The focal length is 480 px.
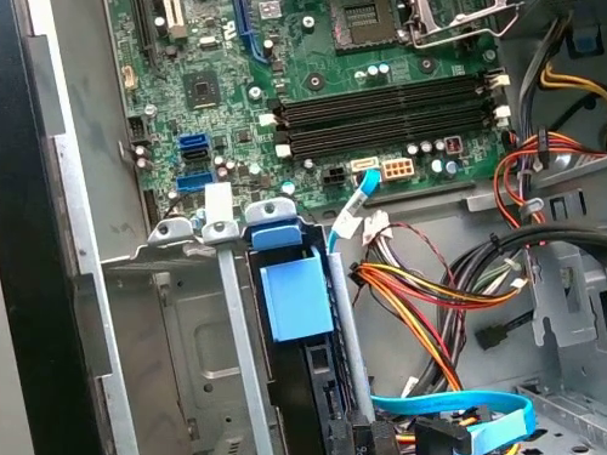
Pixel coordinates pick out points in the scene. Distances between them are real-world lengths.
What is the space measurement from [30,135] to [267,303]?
88 mm

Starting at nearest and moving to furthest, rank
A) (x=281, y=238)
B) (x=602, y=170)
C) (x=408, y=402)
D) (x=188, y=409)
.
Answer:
(x=281, y=238) → (x=408, y=402) → (x=602, y=170) → (x=188, y=409)

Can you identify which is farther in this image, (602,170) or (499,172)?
(499,172)

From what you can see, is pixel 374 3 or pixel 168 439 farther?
pixel 374 3

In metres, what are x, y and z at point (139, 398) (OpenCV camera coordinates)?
(-0.079, 0.083, 0.231)

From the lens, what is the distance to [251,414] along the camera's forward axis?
0.164 m

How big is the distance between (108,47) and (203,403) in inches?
9.08

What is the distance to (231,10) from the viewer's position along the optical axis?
1.044 ft

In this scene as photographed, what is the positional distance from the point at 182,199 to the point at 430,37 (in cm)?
19.1

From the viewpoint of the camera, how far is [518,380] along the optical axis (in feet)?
1.041

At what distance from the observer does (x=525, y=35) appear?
1.082 ft

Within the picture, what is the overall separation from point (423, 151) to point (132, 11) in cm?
20.2

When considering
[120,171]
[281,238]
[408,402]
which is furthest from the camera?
[120,171]

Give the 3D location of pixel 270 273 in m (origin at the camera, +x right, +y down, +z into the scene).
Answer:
(-0.011, 0.016, 0.164)

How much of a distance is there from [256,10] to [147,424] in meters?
0.255

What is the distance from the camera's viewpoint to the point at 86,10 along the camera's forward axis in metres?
0.286

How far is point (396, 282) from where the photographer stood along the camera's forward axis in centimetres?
27.1

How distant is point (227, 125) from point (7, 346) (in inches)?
7.86

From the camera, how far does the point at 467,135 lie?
0.315 m

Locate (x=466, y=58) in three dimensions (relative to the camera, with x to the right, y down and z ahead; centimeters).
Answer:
(10.9, -11.2, 31.9)

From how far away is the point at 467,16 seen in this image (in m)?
0.304

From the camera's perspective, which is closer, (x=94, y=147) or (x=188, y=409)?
(x=94, y=147)

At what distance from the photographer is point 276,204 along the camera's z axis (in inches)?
6.50
